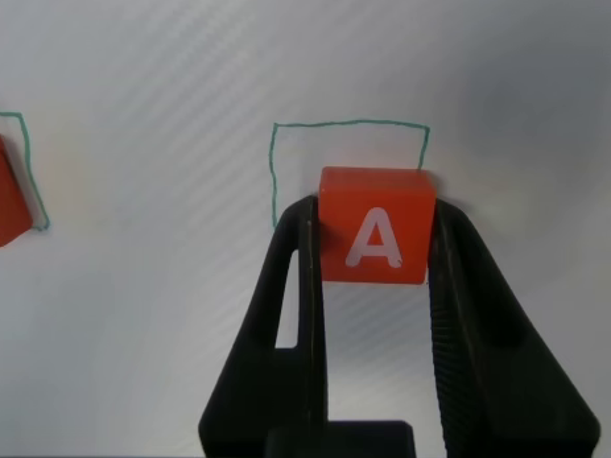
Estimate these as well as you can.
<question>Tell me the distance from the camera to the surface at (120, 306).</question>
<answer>5.8 inches</answer>
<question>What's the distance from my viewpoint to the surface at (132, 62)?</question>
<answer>4.4 inches</answer>
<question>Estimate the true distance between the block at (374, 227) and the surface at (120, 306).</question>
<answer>3.6 inches</answer>
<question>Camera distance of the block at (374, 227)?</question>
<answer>4.3 inches</answer>
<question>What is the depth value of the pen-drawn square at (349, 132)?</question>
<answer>4.5 inches</answer>
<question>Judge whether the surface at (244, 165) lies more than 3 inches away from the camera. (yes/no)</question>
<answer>yes</answer>
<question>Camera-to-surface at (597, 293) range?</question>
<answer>5.1 inches</answer>
